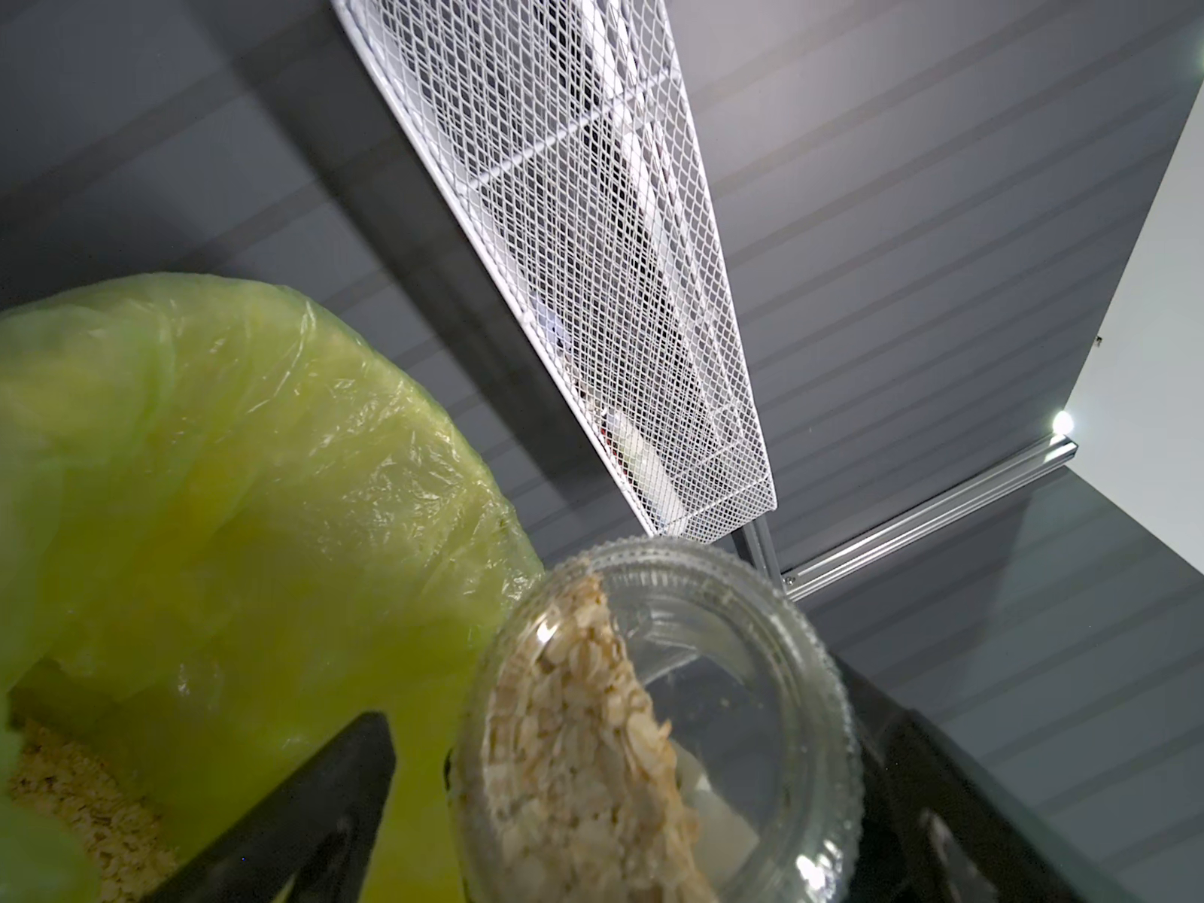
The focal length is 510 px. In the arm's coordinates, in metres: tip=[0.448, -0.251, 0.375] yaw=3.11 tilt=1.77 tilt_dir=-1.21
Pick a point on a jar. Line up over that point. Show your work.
Jar: at (735, 669)
Where the gripper would land: (637, 737)
Error right in the image ≈ -0.001 m
Error up in the image ≈ 0.002 m
Image right, in the arm's axes = (cos(yaw), sin(yaw)) = (cos(3.11), sin(3.11)) = (-1.000, 0.032)
Image up, in the arm's axes = (-sin(yaw), cos(yaw)) = (-0.032, -1.000)
Move = error right × image right + error up × image up = -0.001 × (-1.000, 0.032) + 0.002 × (-0.032, -1.000) = (0.001, -0.002) m
Goal = tip + move = (0.448, -0.251) + (0.001, -0.002) = (0.449, -0.253) m
Distance to move = √(0.001² + (-0.002)²) = 0.002 m
Already lined up (within 0.02 m)? 0.002 < 0.02, so yes
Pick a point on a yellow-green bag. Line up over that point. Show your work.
Yellow-green bag: at (223, 553)
Where the gripper would land: (637, 737)
Error right in the image ≈ -0.090 m
Error up in the image ≈ 0.130 m
Image right, in the arm's axes = (cos(yaw), sin(yaw)) = (cos(3.11), sin(3.11)) = (-1.000, 0.032)
Image up, in the arm's axes = (-sin(yaw), cos(yaw)) = (-0.032, -1.000)
Move = error right × image right + error up × image up = -0.090 × (-1.000, 0.032) + 0.130 × (-0.032, -1.000) = (0.086, -0.133) m
Goal = tip + move = (0.448, -0.251) + (0.086, -0.133) = (0.534, -0.384) m
Distance to move = √(0.086² + (-0.133)²) = 0.158 m
Already lined up (within 0.02 m)? 0.158 ≥ 0.02, so no
